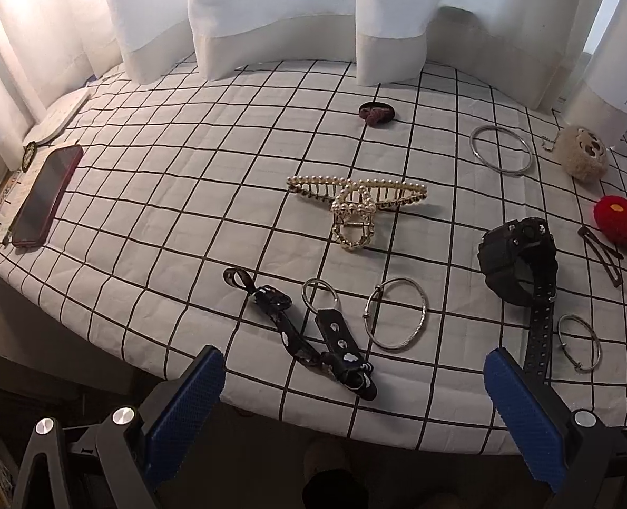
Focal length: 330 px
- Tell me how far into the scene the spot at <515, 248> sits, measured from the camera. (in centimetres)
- Looks like 17.8 cm.
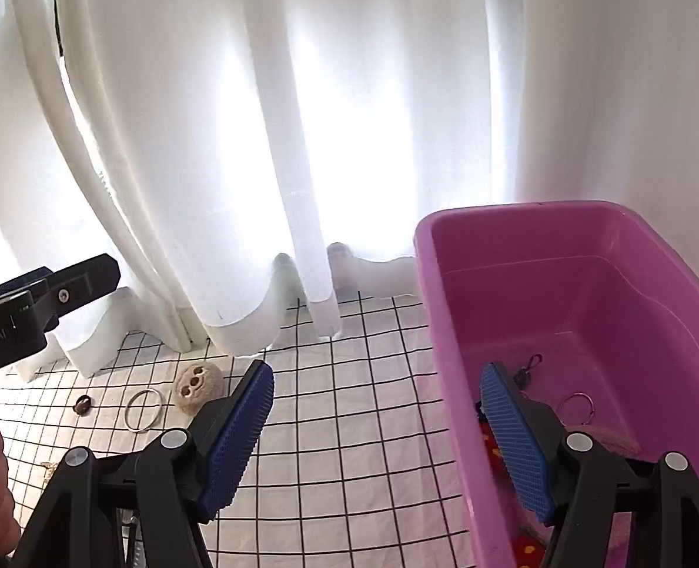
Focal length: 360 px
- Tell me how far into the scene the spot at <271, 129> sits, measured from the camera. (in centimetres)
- Looks like 31.6 cm.
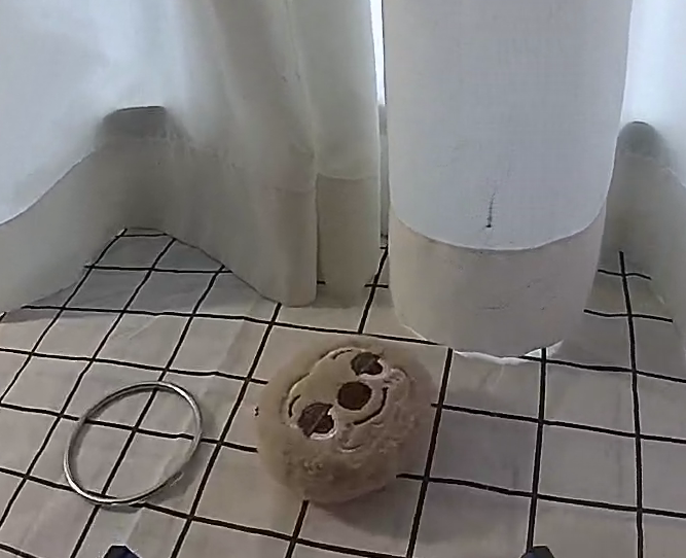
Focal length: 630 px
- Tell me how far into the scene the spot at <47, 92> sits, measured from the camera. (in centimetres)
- Looks like 33.3 cm.
